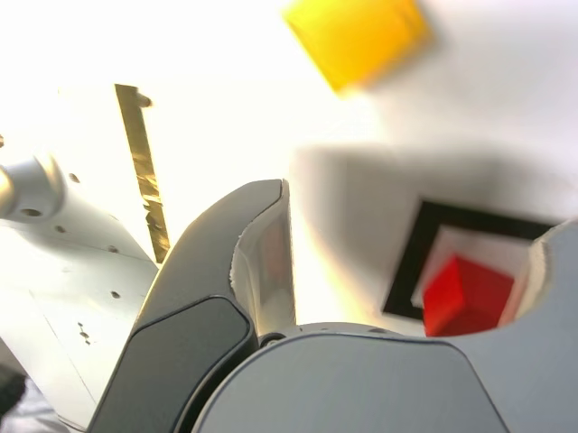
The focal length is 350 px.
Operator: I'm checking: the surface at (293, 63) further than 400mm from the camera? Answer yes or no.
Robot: No.
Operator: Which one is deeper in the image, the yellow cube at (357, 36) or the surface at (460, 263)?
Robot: The surface at (460, 263).
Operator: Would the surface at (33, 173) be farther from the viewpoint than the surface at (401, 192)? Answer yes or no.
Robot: Yes.
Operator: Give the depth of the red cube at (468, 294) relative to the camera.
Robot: 197mm.
